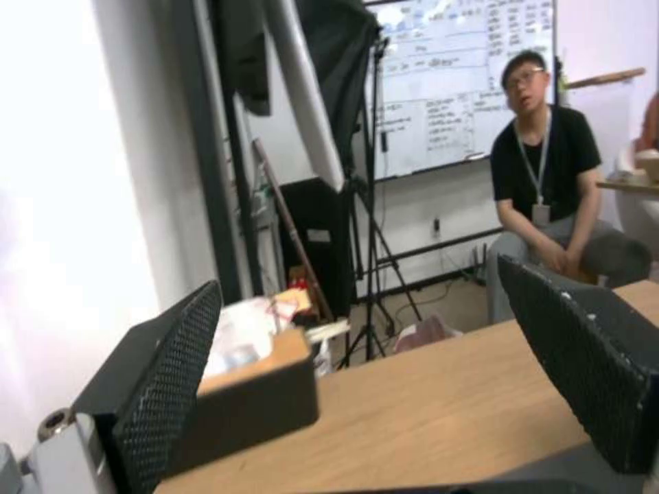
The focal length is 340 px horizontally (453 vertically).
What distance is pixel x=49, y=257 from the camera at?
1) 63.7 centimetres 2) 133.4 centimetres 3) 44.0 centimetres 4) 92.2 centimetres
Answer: 3) 44.0 centimetres
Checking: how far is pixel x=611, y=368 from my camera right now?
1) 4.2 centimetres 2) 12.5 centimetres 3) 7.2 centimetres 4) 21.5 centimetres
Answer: 3) 7.2 centimetres
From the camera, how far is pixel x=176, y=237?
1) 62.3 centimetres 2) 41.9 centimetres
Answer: 1) 62.3 centimetres
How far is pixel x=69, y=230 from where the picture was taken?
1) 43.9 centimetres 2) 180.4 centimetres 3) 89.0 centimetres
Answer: 1) 43.9 centimetres
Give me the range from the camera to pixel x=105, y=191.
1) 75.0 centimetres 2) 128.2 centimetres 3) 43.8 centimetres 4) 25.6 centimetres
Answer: 3) 43.8 centimetres
